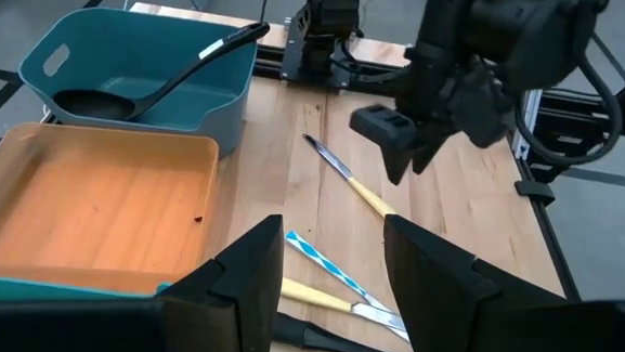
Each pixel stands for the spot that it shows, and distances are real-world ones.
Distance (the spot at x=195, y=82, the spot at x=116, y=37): 13.4 centimetres
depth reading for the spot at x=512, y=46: 24.9 centimetres
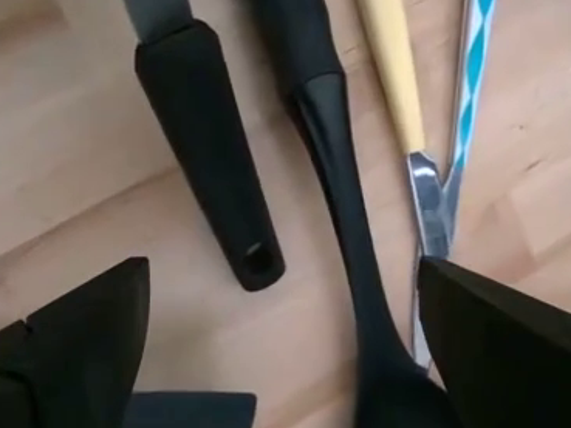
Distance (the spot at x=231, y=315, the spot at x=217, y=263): 2.6 centimetres
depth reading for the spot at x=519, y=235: 27.6 centimetres
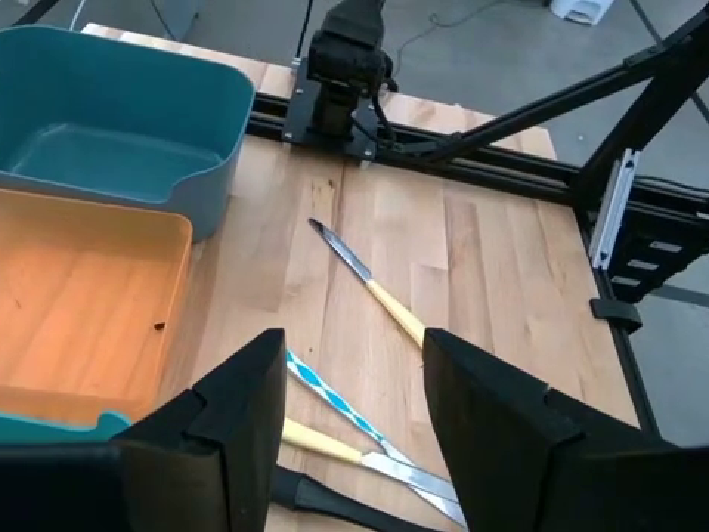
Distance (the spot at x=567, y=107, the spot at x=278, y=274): 39.5 centimetres
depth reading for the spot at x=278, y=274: 51.0 centimetres
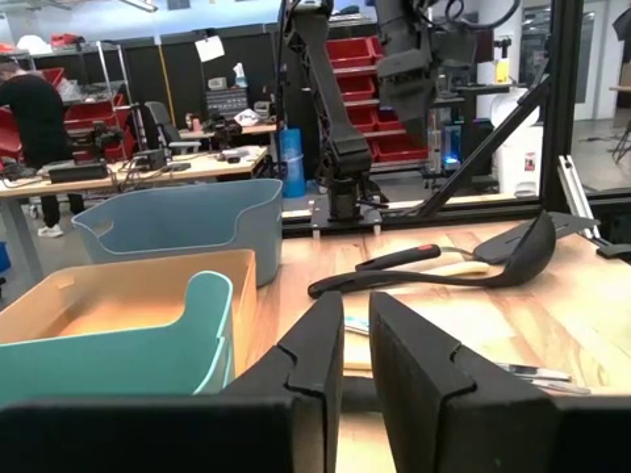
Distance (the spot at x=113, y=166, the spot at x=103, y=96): 295.8 centimetres
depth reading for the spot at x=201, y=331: 32.6 centimetres
